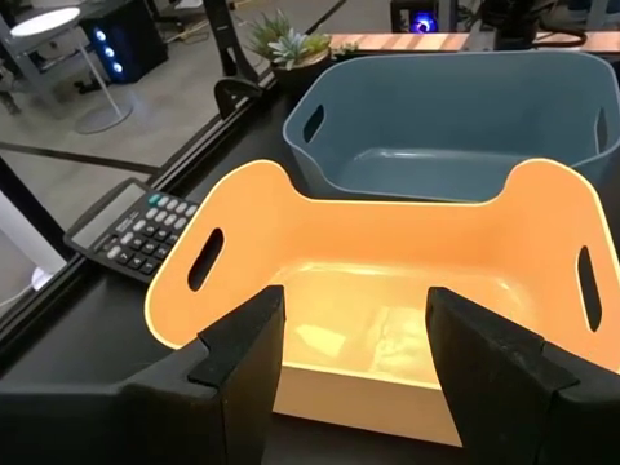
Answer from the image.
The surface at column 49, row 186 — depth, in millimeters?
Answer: about 2755mm
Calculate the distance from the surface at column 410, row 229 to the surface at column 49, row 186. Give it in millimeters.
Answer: about 2991mm
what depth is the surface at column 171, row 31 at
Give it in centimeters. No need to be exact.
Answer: about 483cm
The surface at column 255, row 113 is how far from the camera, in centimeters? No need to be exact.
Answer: about 77cm
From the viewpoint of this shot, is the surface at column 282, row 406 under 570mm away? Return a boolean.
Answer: true
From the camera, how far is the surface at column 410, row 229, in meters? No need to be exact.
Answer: about 0.38m
